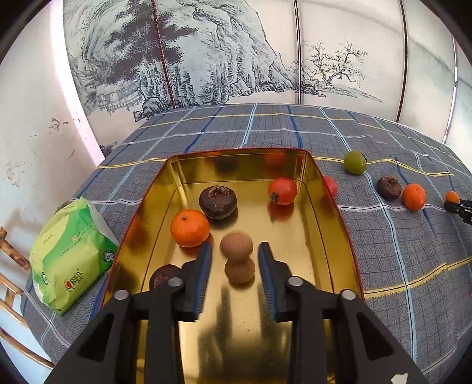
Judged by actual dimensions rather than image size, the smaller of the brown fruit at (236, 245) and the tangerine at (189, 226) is the brown fruit.
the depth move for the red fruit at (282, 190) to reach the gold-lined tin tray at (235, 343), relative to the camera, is closer
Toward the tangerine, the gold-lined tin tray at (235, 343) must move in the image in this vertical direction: up.
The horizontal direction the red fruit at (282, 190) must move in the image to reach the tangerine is left.
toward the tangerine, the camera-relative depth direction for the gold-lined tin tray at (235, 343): farther
